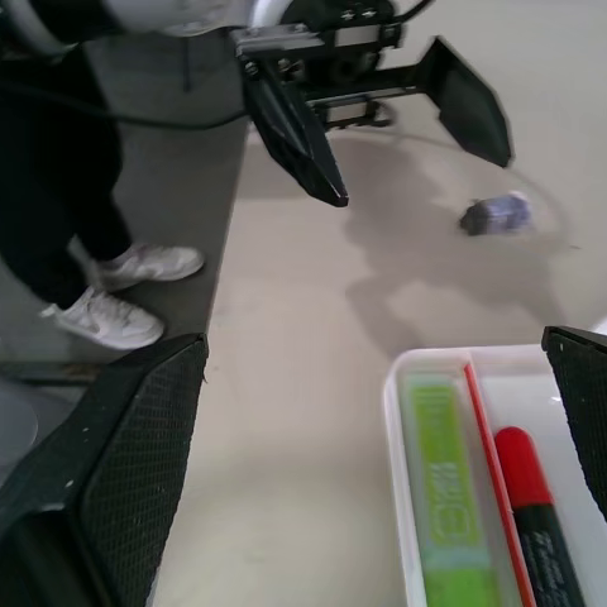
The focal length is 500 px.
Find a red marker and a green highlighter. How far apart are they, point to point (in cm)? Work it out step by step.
Red marker: at (549, 563), depth ≈ 16.7 cm
Green highlighter: at (455, 559), depth ≈ 16.9 cm
Difference across the image ≈ 3.1 cm
Depth difference = 16.9 − 16.7 = 0.2 cm
Straight-line distance = √(difference across the image² + depth difference²) = √(3.1² + 0.2²) = 3.1 cm
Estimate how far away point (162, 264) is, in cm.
102.6
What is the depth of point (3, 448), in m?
0.320
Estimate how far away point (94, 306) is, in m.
0.951
